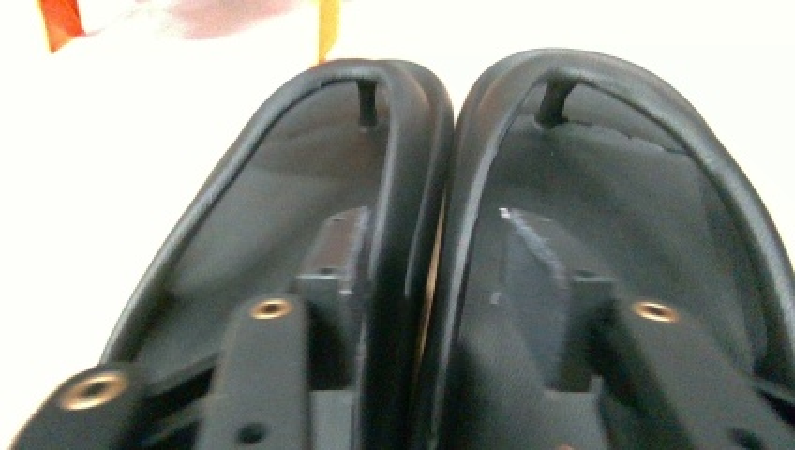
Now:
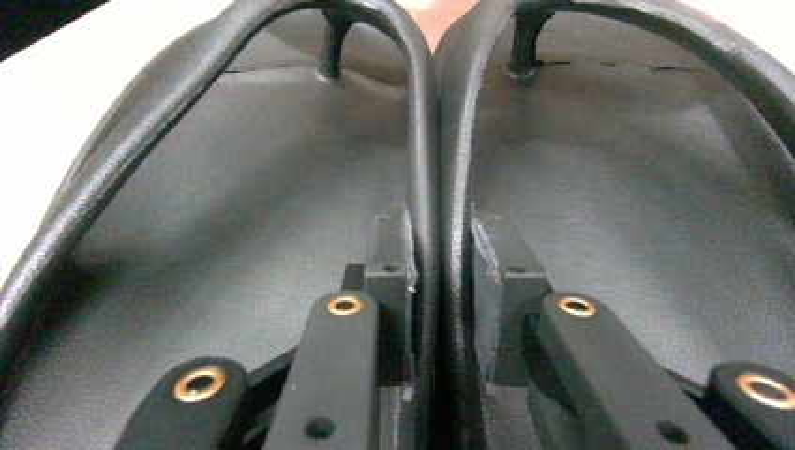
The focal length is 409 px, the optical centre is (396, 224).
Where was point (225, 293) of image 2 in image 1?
out of view
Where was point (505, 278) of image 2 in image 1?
moved
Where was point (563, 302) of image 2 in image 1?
on the gripper
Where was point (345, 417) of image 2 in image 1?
on the gripper
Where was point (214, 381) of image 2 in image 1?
on the gripper
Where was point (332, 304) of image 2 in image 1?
on the gripper
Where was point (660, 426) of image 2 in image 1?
on the gripper
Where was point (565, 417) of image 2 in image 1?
on the gripper
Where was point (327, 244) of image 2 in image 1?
out of view
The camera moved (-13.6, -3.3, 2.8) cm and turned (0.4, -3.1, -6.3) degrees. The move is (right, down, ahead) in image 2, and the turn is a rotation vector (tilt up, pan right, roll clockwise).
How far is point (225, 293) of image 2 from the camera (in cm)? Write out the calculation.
Same point in image 1: out of view, so can't triangulate
Estimated depth ≈ 13.8 cm
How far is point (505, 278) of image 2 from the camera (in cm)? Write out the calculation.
Same point in image 1: it moved, so can't triangulate
Estimated depth ≈ 7.5 cm
